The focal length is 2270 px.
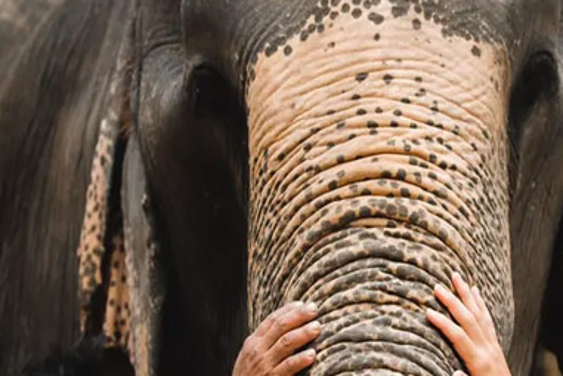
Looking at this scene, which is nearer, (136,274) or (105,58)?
(136,274)

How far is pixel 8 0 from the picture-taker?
6.23 meters

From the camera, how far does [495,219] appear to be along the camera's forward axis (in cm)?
385

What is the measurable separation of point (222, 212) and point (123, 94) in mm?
498

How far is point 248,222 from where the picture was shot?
4027mm

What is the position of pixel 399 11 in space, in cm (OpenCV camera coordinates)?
(20, -30, 390)

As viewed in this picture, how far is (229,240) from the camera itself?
441 cm

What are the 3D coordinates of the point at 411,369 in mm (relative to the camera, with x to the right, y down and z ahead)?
(200, 279, 3489)

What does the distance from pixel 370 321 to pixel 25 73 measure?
2.56 m

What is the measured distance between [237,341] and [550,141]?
715mm

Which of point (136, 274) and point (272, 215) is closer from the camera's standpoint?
point (272, 215)

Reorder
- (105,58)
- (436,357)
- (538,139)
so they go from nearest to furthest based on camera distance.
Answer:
1. (436,357)
2. (538,139)
3. (105,58)

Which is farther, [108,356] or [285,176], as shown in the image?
[108,356]

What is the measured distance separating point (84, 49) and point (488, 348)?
2327mm

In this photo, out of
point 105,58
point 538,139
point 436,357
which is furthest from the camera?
point 105,58

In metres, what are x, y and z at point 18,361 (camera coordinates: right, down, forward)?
(-0.63, 0.41, 5.43)

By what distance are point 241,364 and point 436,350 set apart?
0.33m

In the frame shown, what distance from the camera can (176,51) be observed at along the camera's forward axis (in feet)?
14.6

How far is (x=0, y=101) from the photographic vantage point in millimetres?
5906

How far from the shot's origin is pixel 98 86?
211 inches

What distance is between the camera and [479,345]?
362cm

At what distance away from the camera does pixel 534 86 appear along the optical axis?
4276 millimetres

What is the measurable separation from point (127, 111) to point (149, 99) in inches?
12.5
